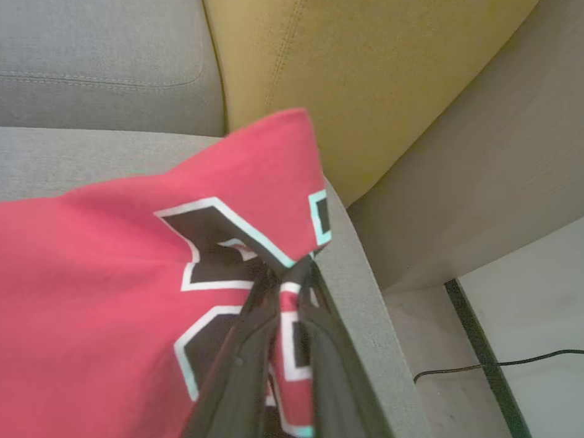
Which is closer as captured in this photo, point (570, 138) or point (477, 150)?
point (570, 138)

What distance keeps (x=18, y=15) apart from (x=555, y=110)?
25.36 inches

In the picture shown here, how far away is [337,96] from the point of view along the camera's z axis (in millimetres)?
386

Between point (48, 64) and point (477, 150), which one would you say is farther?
point (477, 150)

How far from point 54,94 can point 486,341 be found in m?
1.012

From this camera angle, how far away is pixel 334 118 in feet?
1.372

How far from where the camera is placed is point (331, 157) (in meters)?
0.492

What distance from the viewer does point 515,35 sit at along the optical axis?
403 mm

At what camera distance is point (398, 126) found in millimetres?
476

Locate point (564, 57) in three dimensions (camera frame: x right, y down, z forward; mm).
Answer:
(318, -188, 361)

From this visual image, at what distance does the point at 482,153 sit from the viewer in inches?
17.97

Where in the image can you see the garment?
(104, 262)

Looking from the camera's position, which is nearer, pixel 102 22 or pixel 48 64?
pixel 48 64

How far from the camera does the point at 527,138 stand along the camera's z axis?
1.327 ft

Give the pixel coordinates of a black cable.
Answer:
(564,351)

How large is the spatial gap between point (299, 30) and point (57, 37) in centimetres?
28.3

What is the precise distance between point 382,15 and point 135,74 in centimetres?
29.1

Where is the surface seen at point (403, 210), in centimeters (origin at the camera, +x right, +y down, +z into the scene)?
(21.5, -1.6, 59.3)

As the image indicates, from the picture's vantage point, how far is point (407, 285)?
0.723 m
